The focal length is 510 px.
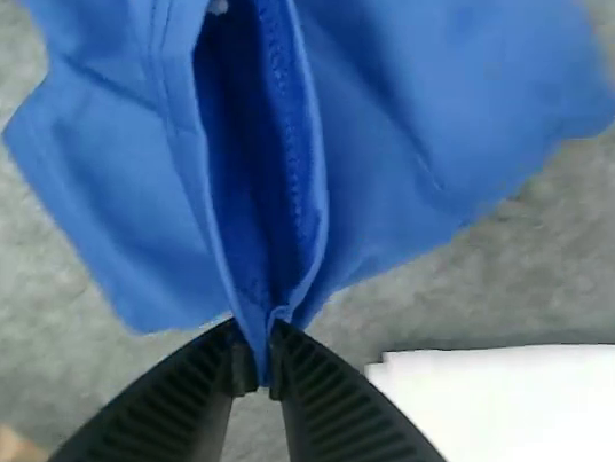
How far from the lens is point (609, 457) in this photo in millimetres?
270

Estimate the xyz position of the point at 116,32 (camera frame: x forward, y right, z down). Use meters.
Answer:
(0.184, -0.068, -0.070)

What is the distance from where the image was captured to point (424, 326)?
25.5cm

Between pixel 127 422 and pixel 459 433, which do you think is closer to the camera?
pixel 127 422

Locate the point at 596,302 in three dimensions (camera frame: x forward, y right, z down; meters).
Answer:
(0.262, 0.144, 0.036)

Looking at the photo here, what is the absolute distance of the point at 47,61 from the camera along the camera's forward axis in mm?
198

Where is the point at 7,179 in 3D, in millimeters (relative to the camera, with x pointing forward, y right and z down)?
(213, -124, -21)

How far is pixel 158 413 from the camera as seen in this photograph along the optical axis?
93 millimetres

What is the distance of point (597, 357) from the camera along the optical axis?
255 mm

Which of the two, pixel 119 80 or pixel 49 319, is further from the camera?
pixel 49 319

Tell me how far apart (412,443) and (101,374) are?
0.655ft

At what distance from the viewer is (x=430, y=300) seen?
251 millimetres

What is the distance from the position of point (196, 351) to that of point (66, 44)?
134 mm

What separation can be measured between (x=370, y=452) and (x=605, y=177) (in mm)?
208

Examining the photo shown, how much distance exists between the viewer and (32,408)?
0.813ft

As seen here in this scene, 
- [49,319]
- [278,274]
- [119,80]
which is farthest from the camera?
[49,319]

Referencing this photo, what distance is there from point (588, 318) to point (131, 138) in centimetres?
23.4

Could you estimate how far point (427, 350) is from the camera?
247mm

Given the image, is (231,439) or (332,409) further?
(231,439)

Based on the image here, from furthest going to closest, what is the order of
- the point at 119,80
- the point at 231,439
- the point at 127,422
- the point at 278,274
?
the point at 231,439 > the point at 119,80 > the point at 278,274 > the point at 127,422

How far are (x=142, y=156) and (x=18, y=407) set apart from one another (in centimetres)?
14.5

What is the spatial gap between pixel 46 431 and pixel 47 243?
10.0cm

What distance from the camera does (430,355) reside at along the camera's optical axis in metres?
0.244
